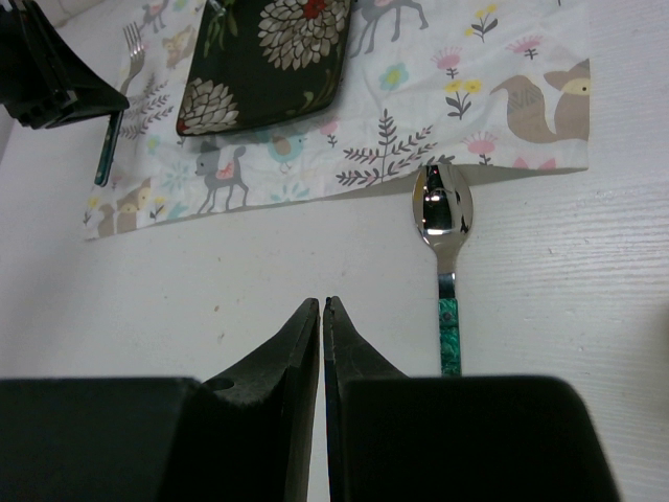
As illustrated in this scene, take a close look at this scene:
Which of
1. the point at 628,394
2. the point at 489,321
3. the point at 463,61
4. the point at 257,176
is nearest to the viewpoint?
the point at 628,394

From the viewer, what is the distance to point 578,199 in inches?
10.28

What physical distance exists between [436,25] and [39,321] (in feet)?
1.790

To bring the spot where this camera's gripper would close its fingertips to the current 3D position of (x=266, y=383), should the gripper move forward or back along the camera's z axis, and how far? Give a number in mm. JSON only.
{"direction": "back", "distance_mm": 74}

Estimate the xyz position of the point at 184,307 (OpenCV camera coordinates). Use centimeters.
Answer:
(-14.5, 5.1, 39.3)

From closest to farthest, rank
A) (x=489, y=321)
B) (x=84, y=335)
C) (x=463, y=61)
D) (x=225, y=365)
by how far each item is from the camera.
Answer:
(x=489, y=321) < (x=463, y=61) < (x=225, y=365) < (x=84, y=335)

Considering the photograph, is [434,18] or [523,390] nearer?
[523,390]

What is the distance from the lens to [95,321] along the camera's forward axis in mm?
450

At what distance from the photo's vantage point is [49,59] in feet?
1.222

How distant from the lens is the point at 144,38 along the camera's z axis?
0.562 meters

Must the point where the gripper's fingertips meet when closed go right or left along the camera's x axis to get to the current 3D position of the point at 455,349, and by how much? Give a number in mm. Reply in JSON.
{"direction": "right", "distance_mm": 81}

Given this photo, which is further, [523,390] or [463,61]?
[463,61]

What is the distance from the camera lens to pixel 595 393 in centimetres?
23.0

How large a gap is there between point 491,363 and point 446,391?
24.9 cm

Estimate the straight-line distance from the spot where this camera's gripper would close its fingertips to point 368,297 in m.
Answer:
0.163

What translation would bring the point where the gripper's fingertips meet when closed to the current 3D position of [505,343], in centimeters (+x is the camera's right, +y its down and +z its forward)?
(11.1, 3.7, 10.9)

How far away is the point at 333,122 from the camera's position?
1.191ft

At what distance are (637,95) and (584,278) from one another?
124 mm

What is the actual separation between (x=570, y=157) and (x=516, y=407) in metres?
0.283

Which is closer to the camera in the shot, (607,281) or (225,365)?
(607,281)

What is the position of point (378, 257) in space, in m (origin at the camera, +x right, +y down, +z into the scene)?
(0.032, 0.003, 0.314)

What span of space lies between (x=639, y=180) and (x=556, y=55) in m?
0.107

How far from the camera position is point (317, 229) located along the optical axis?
347mm

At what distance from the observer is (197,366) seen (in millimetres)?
368

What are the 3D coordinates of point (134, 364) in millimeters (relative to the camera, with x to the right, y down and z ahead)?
(-199, 109, 404)

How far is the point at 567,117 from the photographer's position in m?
0.275

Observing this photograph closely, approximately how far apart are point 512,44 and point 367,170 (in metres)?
0.143
